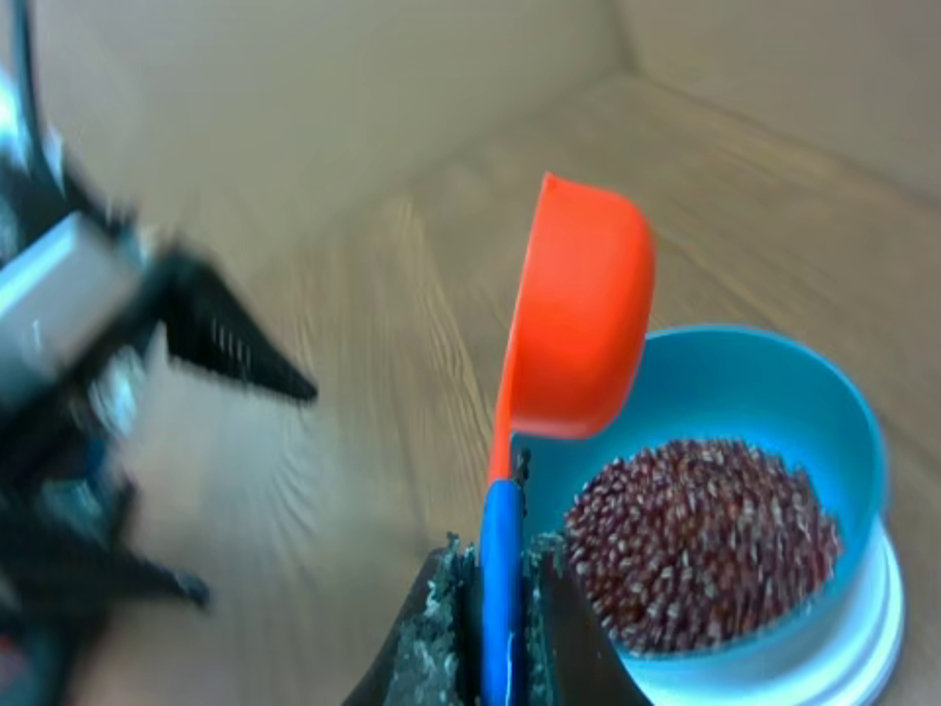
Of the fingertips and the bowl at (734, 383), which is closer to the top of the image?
the bowl at (734, 383)
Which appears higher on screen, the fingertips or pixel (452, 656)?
the fingertips
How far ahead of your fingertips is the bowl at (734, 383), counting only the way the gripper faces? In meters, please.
about 0.214 m
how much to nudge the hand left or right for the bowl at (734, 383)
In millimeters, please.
right 107 mm
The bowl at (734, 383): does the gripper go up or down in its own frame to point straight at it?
down
